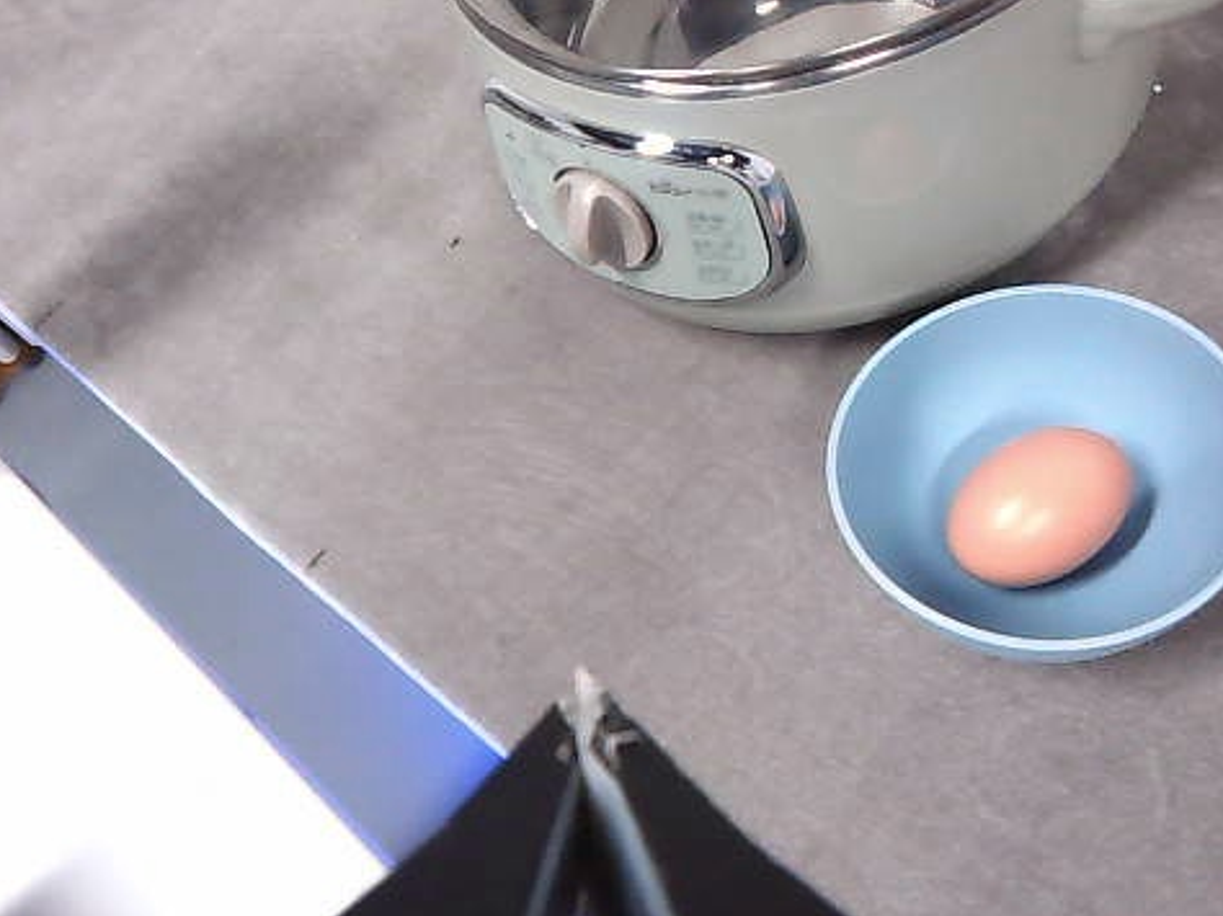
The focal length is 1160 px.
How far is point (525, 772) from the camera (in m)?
0.108
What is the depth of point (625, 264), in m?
0.387
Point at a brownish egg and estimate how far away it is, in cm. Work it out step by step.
Pixel: (1041, 504)
Edges: (961, 563), (1121, 449)
Apparent size = sqrt((1121 - 961)^2 + (563 - 449)^2) = 196 px
Real size ≈ 5.8 cm
Depth = focal length * real size / apparent size = 1160 * 5.8 / 196 = 34.3 cm
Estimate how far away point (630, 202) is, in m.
0.365
